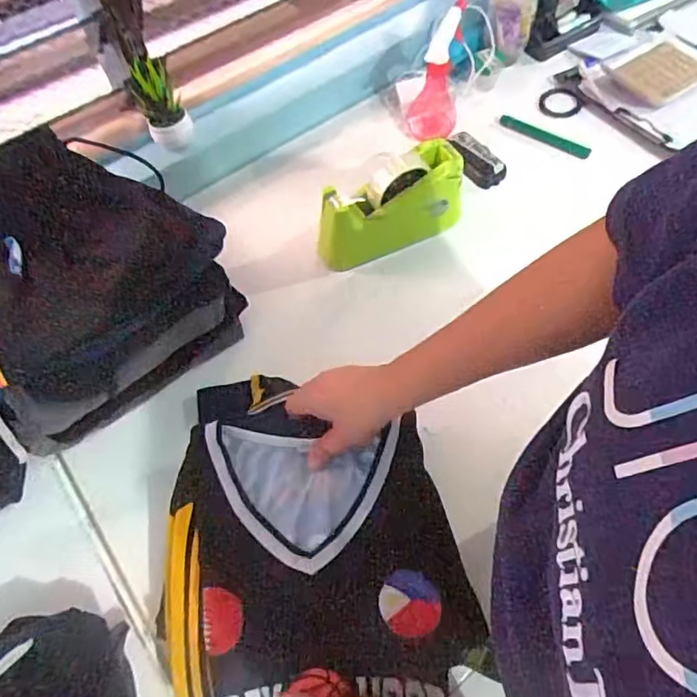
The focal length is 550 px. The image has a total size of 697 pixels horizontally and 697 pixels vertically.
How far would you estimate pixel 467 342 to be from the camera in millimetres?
446

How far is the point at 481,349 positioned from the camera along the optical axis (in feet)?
1.46

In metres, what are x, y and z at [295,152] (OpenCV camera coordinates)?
(-0.082, -0.304, 0.848)

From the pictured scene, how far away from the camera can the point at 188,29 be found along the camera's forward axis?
2.664ft

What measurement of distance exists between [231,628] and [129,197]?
0.43m

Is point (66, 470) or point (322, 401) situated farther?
point (66, 470)

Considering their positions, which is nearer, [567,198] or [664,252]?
[664,252]

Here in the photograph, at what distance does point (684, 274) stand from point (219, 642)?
445 millimetres

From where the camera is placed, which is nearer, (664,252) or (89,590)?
(664,252)

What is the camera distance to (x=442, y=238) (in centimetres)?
74.9

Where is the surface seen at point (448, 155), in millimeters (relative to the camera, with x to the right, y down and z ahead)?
(127, -247, 698)

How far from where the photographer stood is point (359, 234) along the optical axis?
27.61 inches

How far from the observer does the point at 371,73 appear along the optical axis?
0.89 metres

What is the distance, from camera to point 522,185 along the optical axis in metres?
0.80

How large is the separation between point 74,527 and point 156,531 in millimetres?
90

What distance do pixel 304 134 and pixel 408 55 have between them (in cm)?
22.6

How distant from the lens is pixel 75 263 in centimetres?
56.6

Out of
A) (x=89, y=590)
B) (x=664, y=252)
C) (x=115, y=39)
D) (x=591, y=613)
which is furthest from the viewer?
(x=115, y=39)

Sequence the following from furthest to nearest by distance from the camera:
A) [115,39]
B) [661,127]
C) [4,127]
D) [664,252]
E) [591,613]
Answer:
[661,127] > [4,127] > [115,39] > [664,252] > [591,613]

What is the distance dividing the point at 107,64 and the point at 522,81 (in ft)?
2.07

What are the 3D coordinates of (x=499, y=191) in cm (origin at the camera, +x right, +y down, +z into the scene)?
(22.2, -23.1, 80.4)

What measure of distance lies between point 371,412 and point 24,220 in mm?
392

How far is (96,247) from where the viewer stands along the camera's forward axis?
0.57 m
